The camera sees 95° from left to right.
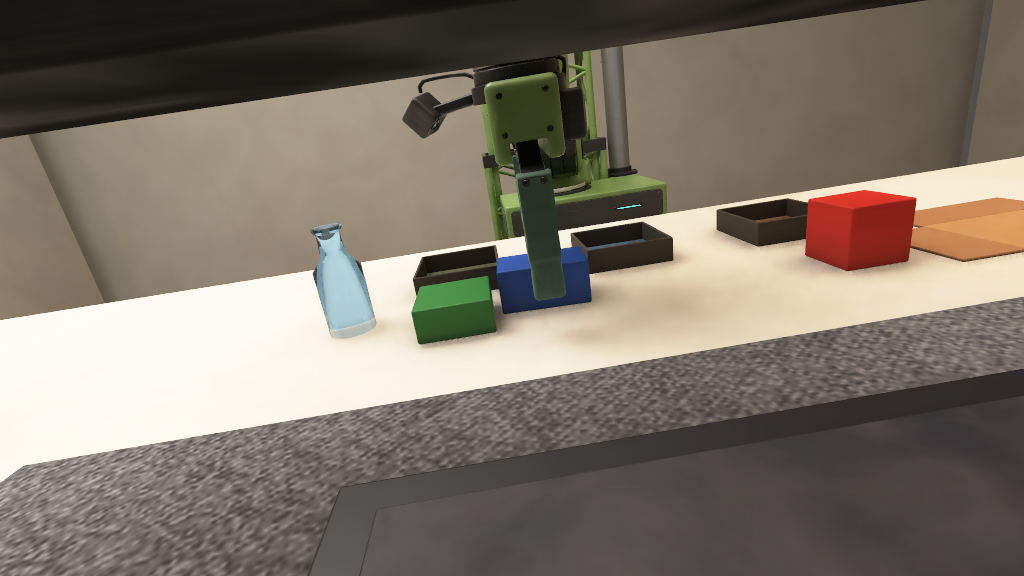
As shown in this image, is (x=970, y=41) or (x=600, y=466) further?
(x=970, y=41)

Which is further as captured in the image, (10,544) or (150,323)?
(150,323)

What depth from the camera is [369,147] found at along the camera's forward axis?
8.538ft

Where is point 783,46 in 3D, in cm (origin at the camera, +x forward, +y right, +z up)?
(260.7, 149.9, 133.3)

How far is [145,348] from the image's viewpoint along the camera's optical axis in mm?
474

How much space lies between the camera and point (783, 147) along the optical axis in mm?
2783

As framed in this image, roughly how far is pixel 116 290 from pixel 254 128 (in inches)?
50.38

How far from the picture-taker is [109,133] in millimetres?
2480

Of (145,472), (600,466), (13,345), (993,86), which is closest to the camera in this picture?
(600,466)

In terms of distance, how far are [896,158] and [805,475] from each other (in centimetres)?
359.6

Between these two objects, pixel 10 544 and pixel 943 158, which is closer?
pixel 10 544

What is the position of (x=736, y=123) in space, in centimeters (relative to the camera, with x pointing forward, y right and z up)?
(271.8, 129.2, 94.7)

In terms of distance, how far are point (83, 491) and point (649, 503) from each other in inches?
11.82

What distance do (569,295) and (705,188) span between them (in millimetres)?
2718

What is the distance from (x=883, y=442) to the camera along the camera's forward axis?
173mm

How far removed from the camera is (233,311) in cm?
55.1

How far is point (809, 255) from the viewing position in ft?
1.455

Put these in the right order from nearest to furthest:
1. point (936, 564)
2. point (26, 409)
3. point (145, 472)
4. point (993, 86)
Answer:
point (936, 564), point (145, 472), point (26, 409), point (993, 86)

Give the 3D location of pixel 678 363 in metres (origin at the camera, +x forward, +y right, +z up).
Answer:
(0.295, 0.104, -0.047)

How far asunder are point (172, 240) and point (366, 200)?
3.670 ft

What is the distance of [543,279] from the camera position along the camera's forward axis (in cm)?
34.0

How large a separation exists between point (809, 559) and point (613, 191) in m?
0.932

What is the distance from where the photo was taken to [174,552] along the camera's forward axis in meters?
0.207
